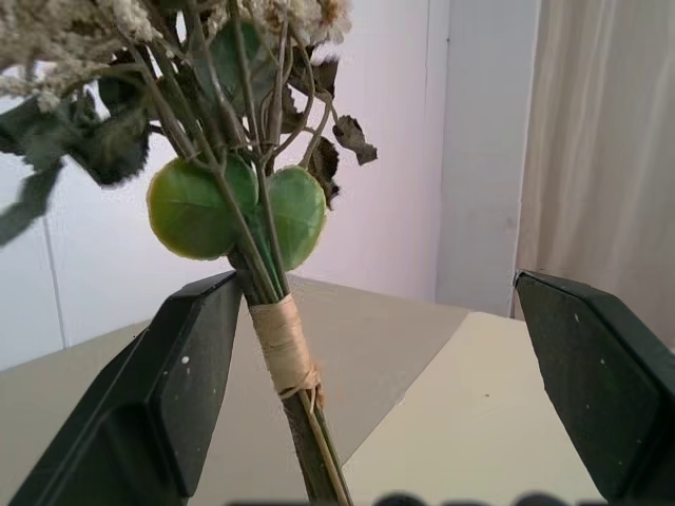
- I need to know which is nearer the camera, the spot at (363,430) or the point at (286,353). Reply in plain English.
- The point at (286,353) is in front.
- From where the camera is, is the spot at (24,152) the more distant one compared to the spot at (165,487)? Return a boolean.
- true
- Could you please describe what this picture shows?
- A bunch of flowers with tied stems and green leaves is seen between two dark gripper fingers, with a pale surface, white walls and a beige curtain behind it.
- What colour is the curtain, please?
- Beige.
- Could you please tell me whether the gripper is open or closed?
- It is open.
